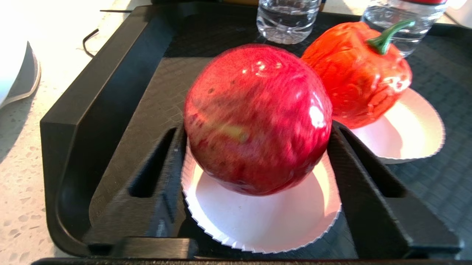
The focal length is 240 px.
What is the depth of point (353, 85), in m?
0.153
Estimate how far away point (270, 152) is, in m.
0.085
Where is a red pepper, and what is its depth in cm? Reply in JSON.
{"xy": [354, 73], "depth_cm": 15.1}
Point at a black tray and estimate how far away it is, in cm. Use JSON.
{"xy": [110, 91], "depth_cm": 17.5}
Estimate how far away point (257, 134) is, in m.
0.084
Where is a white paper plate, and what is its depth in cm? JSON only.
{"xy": [258, 221], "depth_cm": 13.7}
